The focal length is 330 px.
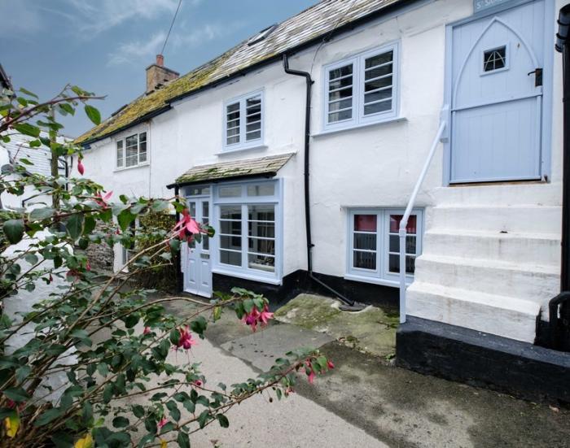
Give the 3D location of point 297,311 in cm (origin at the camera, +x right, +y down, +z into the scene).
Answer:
(25, 173, 646)

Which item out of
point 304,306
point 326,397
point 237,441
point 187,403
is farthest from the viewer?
point 304,306

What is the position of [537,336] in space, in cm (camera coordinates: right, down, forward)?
(271, 121, 354)

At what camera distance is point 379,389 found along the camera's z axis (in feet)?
12.0

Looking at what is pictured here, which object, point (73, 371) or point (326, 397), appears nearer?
point (73, 371)

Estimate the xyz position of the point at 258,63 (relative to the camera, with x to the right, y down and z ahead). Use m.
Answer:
(-0.63, -3.84, 7.88)

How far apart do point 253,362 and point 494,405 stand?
285cm

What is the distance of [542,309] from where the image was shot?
144 inches

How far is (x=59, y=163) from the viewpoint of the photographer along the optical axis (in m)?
17.7

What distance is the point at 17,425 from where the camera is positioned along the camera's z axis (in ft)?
4.32

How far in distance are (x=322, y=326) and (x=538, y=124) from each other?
4522 millimetres

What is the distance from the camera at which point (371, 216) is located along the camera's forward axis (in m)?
6.61

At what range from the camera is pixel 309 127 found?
23.6ft

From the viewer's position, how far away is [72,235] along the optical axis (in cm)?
123

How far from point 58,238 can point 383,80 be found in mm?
6303

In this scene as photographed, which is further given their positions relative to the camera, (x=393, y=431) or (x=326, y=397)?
(x=326, y=397)

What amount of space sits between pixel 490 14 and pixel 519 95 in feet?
4.75

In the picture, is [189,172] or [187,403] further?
[189,172]

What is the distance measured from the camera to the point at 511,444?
108 inches

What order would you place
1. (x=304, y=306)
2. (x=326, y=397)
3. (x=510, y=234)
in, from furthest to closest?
(x=304, y=306) → (x=510, y=234) → (x=326, y=397)

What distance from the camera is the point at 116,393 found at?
5.39ft

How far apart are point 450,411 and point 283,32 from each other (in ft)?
31.8

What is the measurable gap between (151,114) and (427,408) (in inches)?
439
